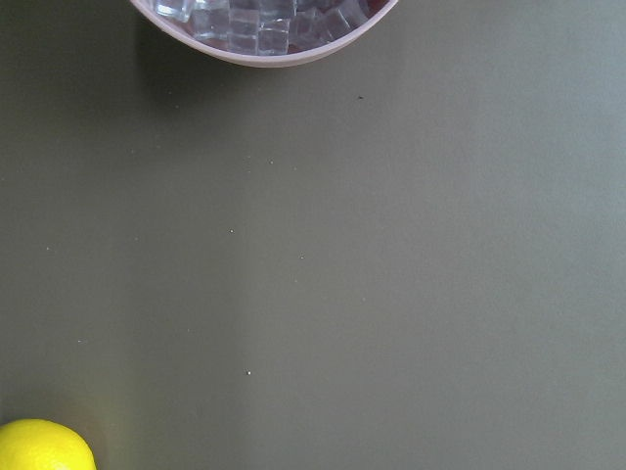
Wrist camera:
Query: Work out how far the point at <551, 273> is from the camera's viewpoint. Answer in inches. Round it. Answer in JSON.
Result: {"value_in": 14}
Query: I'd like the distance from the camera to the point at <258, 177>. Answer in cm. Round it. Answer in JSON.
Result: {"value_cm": 35}
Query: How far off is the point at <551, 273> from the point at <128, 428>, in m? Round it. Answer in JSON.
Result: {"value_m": 0.36}
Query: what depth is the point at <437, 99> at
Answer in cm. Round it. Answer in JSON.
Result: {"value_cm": 35}
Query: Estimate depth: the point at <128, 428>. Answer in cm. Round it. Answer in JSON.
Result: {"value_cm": 37}
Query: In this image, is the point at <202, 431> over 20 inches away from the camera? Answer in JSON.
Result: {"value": false}
